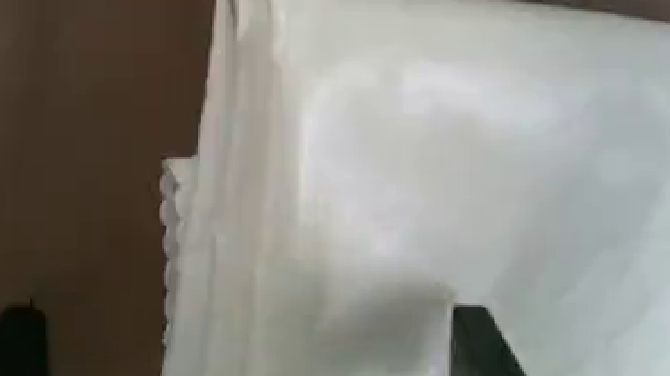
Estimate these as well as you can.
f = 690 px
> How should the TCP move, along its own three axes, to reach the cloth located at (535, 223)? Report lengths in inches. Roughly is fine.
3 inches right, 1 inch up, 1 inch forward
